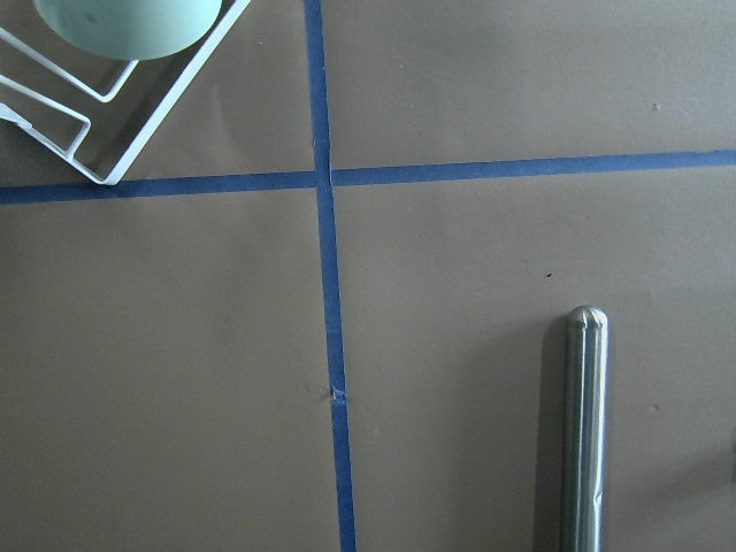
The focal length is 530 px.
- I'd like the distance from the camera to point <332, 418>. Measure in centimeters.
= 33.5
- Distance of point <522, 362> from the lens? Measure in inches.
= 13.4
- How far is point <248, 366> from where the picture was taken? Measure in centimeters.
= 32.8
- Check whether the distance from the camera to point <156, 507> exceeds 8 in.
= Yes
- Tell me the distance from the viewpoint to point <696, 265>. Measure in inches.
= 13.4
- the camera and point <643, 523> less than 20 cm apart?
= No
